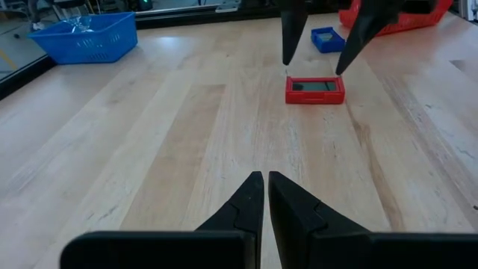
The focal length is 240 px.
Query: Give me the fingertip distance to the block at 314,89. [cm] A rough figure will do.
Result: 19cm
